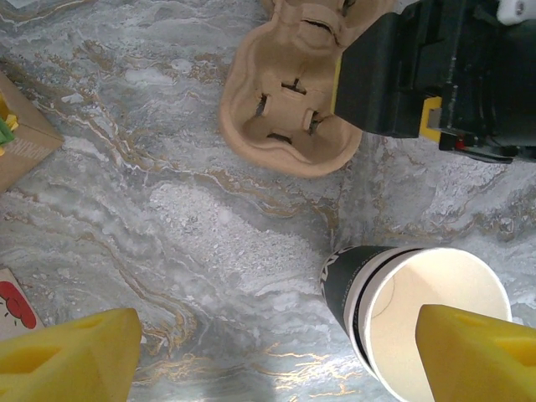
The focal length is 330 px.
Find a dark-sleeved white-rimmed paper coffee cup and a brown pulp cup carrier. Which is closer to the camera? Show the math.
Dark-sleeved white-rimmed paper coffee cup: pixel (374, 286), depth: about 17.7 cm
Brown pulp cup carrier: pixel (278, 121), depth: about 27.8 cm
Comparison: 17.7 < 27.8
Answer: dark-sleeved white-rimmed paper coffee cup
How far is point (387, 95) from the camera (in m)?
0.168
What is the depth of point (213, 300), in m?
0.284
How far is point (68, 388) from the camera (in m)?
0.063
